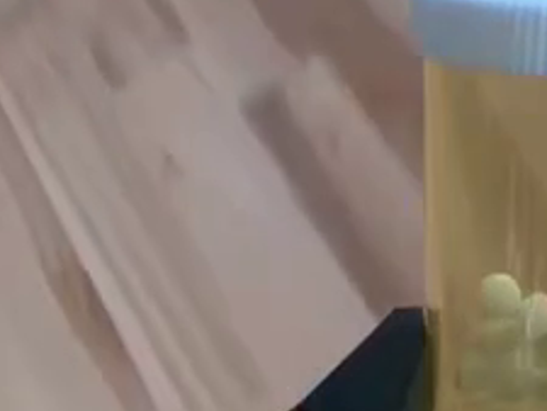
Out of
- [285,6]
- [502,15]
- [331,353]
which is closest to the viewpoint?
[502,15]

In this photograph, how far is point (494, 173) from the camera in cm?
8.5

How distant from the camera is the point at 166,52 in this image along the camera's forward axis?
37.8 centimetres

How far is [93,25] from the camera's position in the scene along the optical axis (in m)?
0.392

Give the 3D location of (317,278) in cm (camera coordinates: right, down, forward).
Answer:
(1.9, 2.9, 32.2)

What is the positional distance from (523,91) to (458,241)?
0.020 m

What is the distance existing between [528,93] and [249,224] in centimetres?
26.0

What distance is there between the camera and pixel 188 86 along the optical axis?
369 millimetres

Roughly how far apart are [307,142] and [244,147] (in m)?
0.028

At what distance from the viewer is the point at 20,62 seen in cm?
39.3

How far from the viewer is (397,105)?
0.342 m

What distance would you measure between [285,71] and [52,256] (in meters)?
0.126

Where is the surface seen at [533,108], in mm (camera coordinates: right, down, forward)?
(28, -10, 81)

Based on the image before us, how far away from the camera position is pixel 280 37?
1.206ft

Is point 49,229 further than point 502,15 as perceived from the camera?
Yes

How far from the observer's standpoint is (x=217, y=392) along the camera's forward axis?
31.5cm

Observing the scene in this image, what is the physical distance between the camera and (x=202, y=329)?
325mm

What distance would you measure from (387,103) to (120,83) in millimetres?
123

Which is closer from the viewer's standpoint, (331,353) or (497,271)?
(497,271)

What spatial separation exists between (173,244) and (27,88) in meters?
0.108

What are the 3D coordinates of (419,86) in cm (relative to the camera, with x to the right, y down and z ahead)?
(6.5, -5.3, 34.2)

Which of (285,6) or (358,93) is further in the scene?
(285,6)

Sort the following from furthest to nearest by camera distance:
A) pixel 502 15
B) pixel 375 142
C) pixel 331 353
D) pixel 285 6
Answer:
1. pixel 285 6
2. pixel 375 142
3. pixel 331 353
4. pixel 502 15
